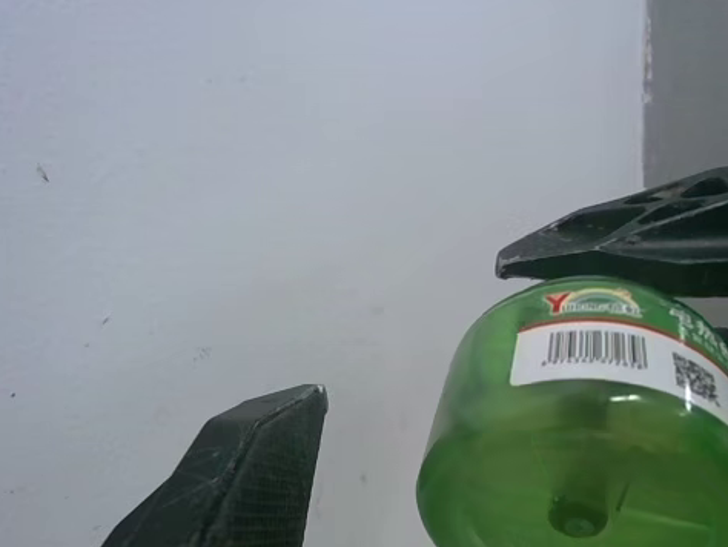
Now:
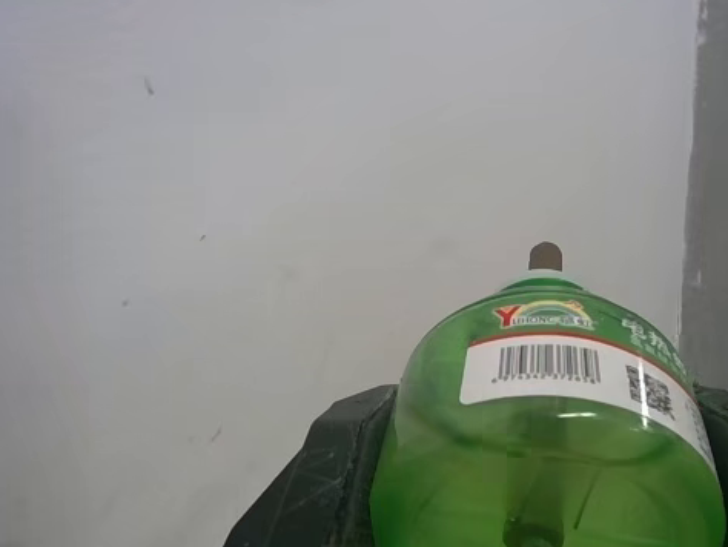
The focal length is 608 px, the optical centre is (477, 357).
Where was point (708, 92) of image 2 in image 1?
[659, 149]
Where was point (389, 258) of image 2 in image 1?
[341, 316]
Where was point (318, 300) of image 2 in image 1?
[268, 359]
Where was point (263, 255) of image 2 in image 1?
[212, 318]
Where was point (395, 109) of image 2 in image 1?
[347, 174]
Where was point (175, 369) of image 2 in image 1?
[119, 432]
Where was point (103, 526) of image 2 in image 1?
out of view
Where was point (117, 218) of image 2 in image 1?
[63, 287]
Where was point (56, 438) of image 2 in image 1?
out of view
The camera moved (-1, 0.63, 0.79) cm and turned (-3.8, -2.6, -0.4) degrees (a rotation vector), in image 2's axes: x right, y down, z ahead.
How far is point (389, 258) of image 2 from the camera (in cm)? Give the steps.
Match in image 1: (341, 316)
Lens distortion: small
With the camera's turn undone = (341, 316) rotated by (3.8, 2.6, 0.4) degrees = (369, 275)
Shift in x = 369 - 389 = -20 px
Pixels from centre = 369 - 477 = -108 px
Depth = (focal length × move right - pixels from centre × move ahead) / shift = (608 × (-1) - (-108) × 0.79) / (-20) = (-608 - (-85.32)) / (-20) = -522.68 / (-20) = 26.1 cm
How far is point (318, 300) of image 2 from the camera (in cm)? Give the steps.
Match in image 1: (268, 359)
Lens distortion: small
With the camera's turn undone = (268, 359) rotated by (3.8, 2.6, 0.4) degrees = (298, 318)
Shift in x = 298 - 318 = -20 px
Pixels from centre = 298 - 477 = -179 px
Depth = (focal length × move right - pixels from centre × move ahead) / shift = (608 × (-1) - (-179) × 0.79) / (-20) = (-608 - (-141.41)) / (-20) = -466.59 / (-20) = 23.3 cm
